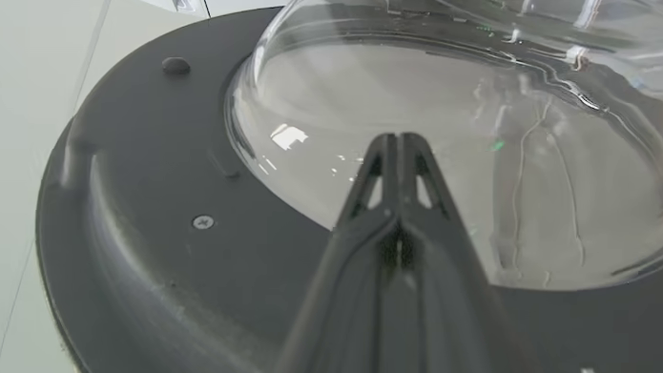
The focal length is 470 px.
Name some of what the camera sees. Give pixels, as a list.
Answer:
- clear glass bowl [489,70]

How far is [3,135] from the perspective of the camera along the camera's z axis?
3.604ft

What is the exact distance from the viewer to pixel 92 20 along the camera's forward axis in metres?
1.118

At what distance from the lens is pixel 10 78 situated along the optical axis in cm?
110.8

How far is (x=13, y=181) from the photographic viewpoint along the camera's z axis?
109.9cm

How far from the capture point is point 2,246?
105.6cm

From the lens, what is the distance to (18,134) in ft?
3.604

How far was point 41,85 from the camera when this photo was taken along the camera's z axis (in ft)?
3.635

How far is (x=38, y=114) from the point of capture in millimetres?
1101
